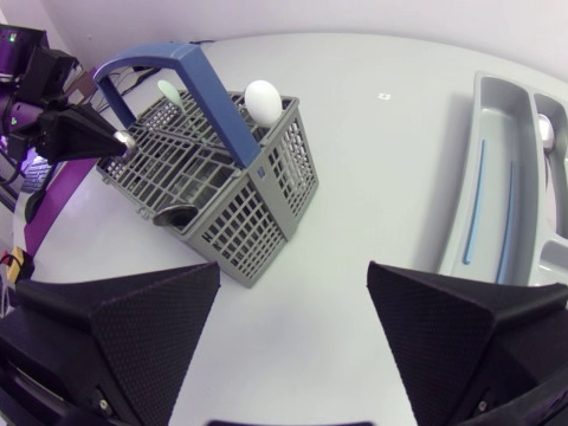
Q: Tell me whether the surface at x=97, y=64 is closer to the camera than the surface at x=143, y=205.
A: no
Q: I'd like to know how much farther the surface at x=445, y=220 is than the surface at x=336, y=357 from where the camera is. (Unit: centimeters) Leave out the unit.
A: 3.4
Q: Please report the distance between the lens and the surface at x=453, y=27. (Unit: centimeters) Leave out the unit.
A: 38.8
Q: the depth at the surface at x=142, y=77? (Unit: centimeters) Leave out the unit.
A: 81.3
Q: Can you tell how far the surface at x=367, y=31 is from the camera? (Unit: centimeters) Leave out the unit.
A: 52.5
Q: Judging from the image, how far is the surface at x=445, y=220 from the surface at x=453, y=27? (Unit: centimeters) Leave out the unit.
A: 47.5
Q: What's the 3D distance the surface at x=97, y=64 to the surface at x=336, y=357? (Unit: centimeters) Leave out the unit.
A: 227.4
